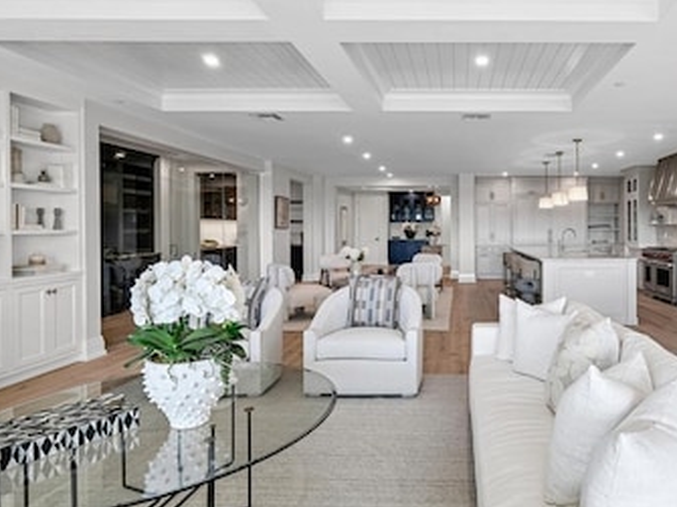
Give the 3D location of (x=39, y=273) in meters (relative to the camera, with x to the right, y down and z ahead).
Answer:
(-2.46, 0.15, 5.27)

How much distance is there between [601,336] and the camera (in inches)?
82.5

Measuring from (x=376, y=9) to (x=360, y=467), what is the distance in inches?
99.0

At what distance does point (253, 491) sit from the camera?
2.68m

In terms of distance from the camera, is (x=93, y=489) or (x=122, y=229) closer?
(x=93, y=489)

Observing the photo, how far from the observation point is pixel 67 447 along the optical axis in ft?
7.12

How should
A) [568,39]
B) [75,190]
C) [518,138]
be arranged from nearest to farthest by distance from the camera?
[568,39] → [75,190] → [518,138]

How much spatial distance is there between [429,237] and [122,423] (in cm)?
1448

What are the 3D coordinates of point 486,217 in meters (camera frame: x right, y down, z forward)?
(3.45, -0.85, 11.58)

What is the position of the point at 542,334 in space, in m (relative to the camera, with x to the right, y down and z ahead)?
(1.13, 0.44, 2.71)

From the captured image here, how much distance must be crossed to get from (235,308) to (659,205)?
28.6 feet

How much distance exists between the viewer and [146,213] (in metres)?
8.99

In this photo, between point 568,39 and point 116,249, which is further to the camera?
point 116,249

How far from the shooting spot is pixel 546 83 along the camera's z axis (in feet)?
15.7

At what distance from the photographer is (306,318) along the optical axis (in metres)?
7.87

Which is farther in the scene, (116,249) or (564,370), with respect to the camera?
(116,249)

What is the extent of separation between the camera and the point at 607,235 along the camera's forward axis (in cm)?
1114

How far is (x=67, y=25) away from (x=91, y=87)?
1890 millimetres

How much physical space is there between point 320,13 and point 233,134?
181 inches

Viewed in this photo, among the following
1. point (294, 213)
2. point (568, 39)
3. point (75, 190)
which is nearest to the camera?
point (568, 39)

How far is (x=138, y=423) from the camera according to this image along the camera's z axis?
233 centimetres

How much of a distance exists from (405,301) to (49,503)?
8.55 ft

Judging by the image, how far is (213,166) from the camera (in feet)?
32.5
